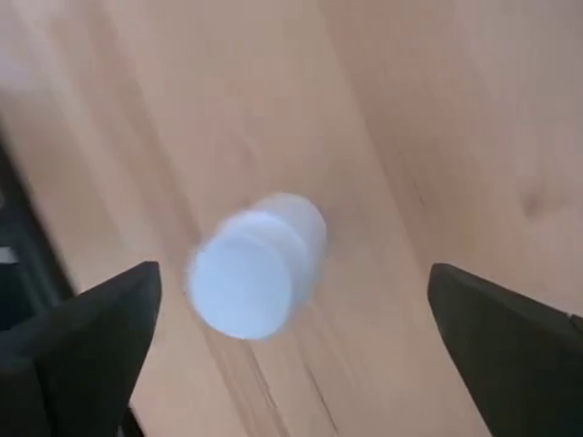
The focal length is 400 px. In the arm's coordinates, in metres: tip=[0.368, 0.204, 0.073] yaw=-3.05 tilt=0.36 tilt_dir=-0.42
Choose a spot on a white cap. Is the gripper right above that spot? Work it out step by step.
White cap: at (254, 266)
Spot straight below the gripper: (340, 228)
Error right in the picture ≈ -0.018 m
Error up in the picture ≈ 0.001 m
Picture right, in the arm's axes = (cos(yaw), sin(yaw)) = (cos(-3.05), sin(-3.05)) = (-0.996, -0.091)
Picture up, in the arm's axes = (-sin(yaw), cos(yaw)) = (0.091, -0.996)
Move = error right × picture right + error up × picture up = -0.018 × (-0.996, -0.091) + 0.001 × (0.091, -0.996) = (0.018, 0.001) m
New position = tip + move = (0.368, 0.204) + (0.018, 0.001) = (0.386, 0.205) m
Distance to move = √(0.018² + 0.001²) = 0.018 m
Lined up (within 0.02 m)? 0.018 < 0.02, so yes
